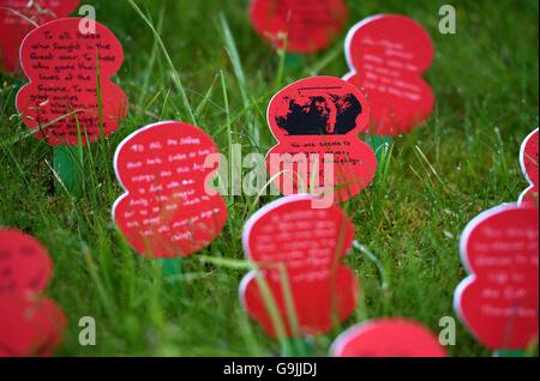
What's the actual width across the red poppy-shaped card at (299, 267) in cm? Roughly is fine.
9 cm

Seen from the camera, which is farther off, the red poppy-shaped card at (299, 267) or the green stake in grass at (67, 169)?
the green stake in grass

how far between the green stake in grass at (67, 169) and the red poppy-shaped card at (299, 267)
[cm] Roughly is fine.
30 cm

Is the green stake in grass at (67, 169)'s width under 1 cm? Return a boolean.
false

